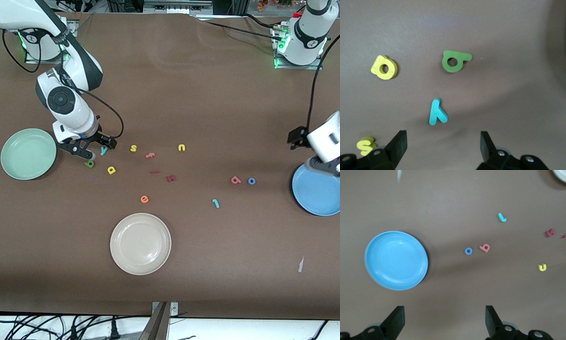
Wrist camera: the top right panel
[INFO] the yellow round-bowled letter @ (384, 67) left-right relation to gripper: Left
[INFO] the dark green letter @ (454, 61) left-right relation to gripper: Right
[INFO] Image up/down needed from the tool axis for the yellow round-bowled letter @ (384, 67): Up
